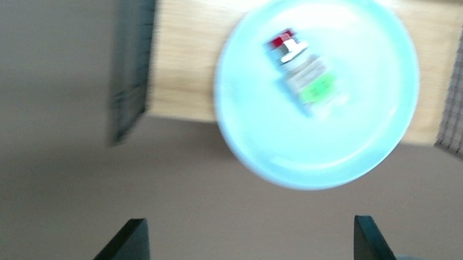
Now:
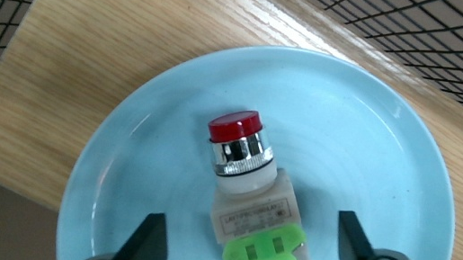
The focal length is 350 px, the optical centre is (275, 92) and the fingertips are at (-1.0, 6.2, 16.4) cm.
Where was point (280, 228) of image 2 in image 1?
[323, 75]
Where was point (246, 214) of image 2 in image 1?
[304, 75]
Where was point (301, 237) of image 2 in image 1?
[335, 77]
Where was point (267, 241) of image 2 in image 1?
[320, 84]
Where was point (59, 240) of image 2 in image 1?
[225, 124]
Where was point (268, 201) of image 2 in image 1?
[313, 65]
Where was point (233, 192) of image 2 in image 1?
[293, 68]
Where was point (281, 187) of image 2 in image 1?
[317, 55]
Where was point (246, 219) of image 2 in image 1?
[305, 77]
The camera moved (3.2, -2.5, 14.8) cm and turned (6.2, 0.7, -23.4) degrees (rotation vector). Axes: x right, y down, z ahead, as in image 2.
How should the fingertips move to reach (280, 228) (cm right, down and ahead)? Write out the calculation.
In image 1: (323, 75)
Lens distortion: small
With the camera's turn undone = (323, 75) rotated by (-6.2, -0.7, 23.4) degrees = (314, 132)
Disparity in y = 132 − 228 = -96 px
Pixels from centre = 132 − 92 = 40 px
Depth = (focal length × move down − pixels from centre × move ahead) ÷ disparity = (350 × (-2.5) − 40 × 14.8) ÷ (-96) = (-875 − 592) ÷ (-96) = -1467 ÷ (-96) = 15.3 cm
Right of the camera = (x − centre x) × depth ÷ focal length = (280 − 275) × 15.3 ÷ 350 = 0.2 cm
Down from the camera = (y − centre y) × depth ÷ focal length = (228 − 92) × 15.3 ÷ 350 = 5.9 cm
From the fingertips = (right, down, depth) − fingertips = (0.2, 5.9, 15.3) − (-1.0, 6.2, 16.4) = (1.2, -0.3, -1.1) cm
Would closing now pinch that exact spot? yes
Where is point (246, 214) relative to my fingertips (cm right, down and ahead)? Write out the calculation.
In image 1: (304, 75)
Lens distortion: small
With the camera's turn undone = (304, 75) rotated by (-6.2, -0.7, 23.4) degrees = (297, 124)
Disparity in y = 124 − 214 = -90 px
Pixels from centre = 124 − 92 = 32 px
Depth = (focal length × move down − pixels from centre × move ahead) ÷ disparity = (350 × (-2.5) − 32 × 14.8) ÷ (-90) = (-875 − 473.6) ÷ (-90) = -1348.6 ÷ (-90) = 15.0 cm
Right of the camera = (x − centre x) × depth ÷ focal length = (246 − 275) × 15.0 ÷ 350 = -1.2 cm
Down from the camera = (y − centre y) × depth ÷ focal length = (214 − 92) × 15.0 ÷ 350 = 5.2 cm
From the fingertips = (right, down, depth) − fingertips = (-1.2, 5.2, 15.0) − (-1.0, 6.2, 16.4) = (-0.2, -1.0, -1.4) cm
Would closing now pinch that exact spot? maybe
